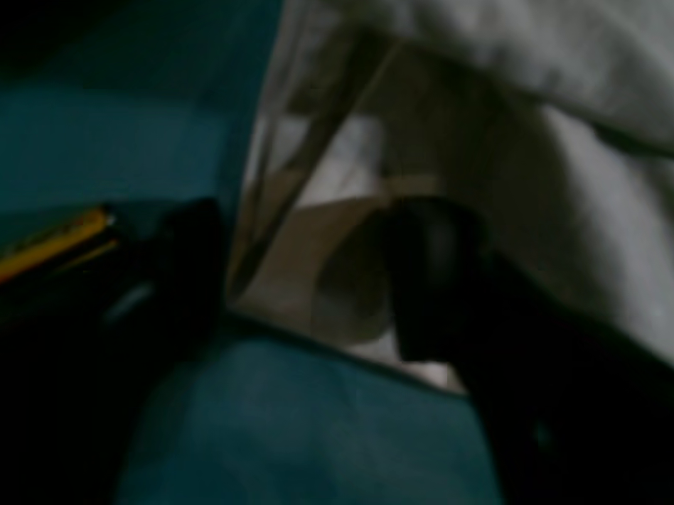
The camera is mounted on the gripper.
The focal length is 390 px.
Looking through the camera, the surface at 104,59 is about 10.2cm away.
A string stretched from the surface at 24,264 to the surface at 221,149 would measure 6.0cm.
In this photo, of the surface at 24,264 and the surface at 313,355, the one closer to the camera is the surface at 24,264.
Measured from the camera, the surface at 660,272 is 12.4cm away.
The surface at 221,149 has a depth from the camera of 11.1cm.
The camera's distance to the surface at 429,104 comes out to 11.3cm.
